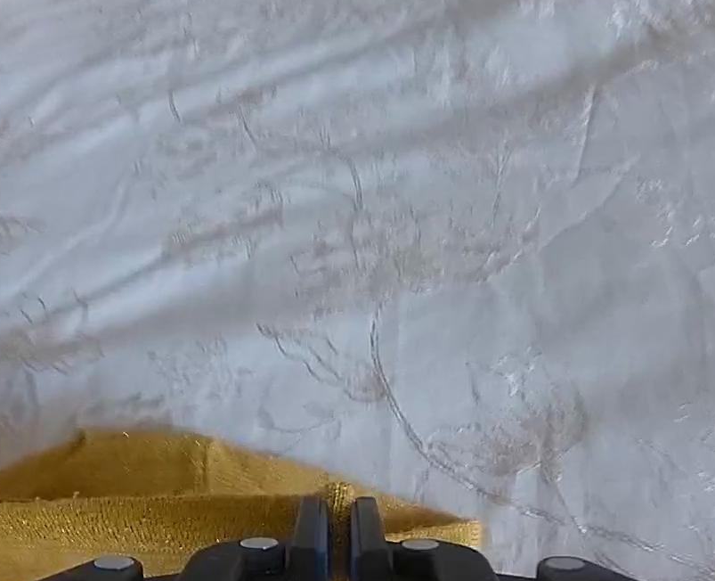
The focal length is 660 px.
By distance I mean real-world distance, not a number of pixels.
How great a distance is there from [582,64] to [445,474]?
26.1 centimetres

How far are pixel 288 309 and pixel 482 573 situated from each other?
0.167 m

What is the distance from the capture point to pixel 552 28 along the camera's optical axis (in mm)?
380

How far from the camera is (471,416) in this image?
0.669 feet

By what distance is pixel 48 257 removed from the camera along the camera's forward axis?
29.0cm

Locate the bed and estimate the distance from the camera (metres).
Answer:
(418, 132), 0.315 metres

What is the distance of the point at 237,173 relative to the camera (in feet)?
1.018

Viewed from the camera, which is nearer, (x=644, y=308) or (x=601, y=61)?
(x=644, y=308)

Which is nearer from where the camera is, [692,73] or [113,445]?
[113,445]

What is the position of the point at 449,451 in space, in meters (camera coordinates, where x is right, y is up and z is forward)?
(0.028, -0.049, 0.197)

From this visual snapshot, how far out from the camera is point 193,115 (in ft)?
1.170

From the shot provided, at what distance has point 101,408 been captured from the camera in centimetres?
22.5

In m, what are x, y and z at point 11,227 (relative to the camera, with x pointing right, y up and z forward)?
(-0.181, 0.037, 0.314)

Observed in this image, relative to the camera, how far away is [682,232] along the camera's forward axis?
0.803 feet

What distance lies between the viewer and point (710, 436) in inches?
7.23

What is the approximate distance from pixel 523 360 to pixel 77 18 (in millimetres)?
523

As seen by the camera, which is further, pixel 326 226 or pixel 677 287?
pixel 326 226

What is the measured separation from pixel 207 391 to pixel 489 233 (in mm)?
124
